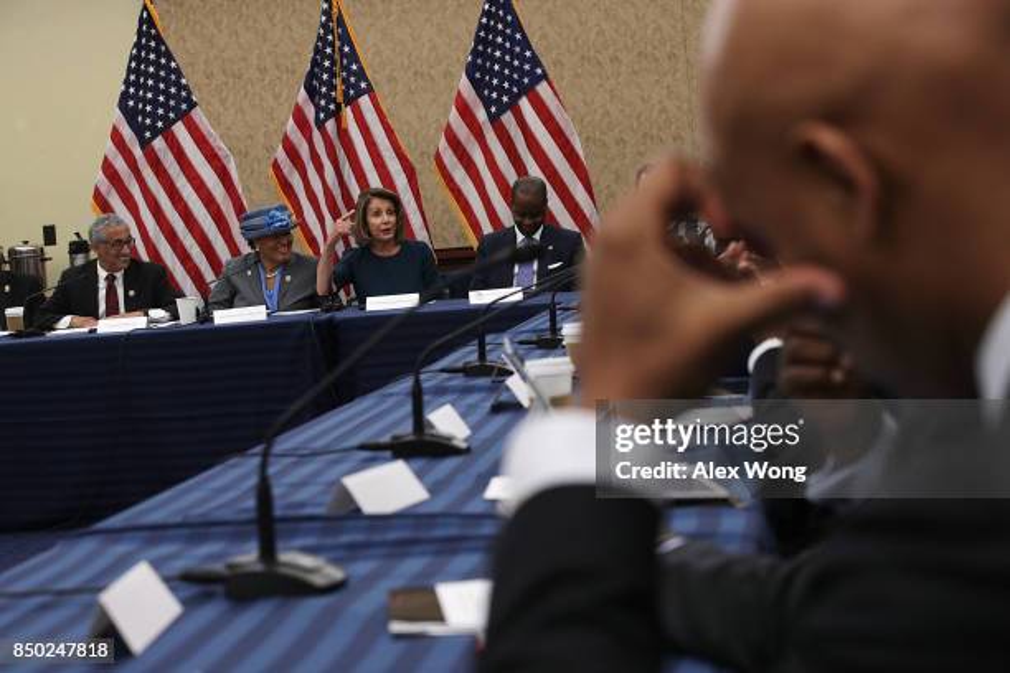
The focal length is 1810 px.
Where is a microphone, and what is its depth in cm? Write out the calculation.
Position in the image: (297, 563)
Endpoints: (241, 599), (505, 249)
Span in pixels = √((505 - 241)² + (599 - 249)²) = 438 px
Actual span ≈ 54.0 cm
Depth = focal length · actual span / span in pixels = 1810 · 54.0 / 438 = 223.2 cm
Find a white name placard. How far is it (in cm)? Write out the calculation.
Position in the image: (380, 490)
Endpoints: (334, 497), (423, 484)
Span in pixels = √((423 - 334)² + (497 - 484)²) = 90 px
Actual span ≈ 13.0 cm
Depth = focal length · actual span / span in pixels = 1810 · 13.0 / 90 = 261.4 cm
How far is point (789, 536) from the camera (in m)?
2.31
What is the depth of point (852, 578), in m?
1.41
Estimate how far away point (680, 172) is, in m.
1.53
